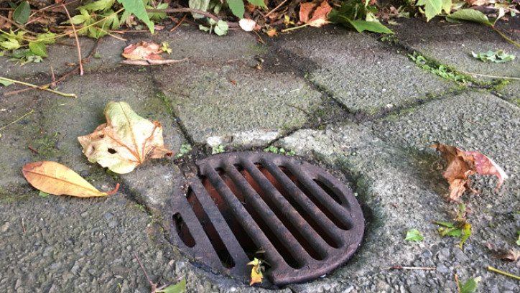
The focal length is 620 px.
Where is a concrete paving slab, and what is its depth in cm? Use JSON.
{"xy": [358, 69], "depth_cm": 69.1}
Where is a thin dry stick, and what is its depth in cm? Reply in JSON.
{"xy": [414, 268], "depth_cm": 45.4}
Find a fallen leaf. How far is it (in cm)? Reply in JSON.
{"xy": [124, 140], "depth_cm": 52.8}
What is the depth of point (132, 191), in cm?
50.6
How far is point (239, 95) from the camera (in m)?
0.63
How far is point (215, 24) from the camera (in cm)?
77.8
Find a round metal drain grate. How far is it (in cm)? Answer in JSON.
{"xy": [267, 217], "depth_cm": 50.3}
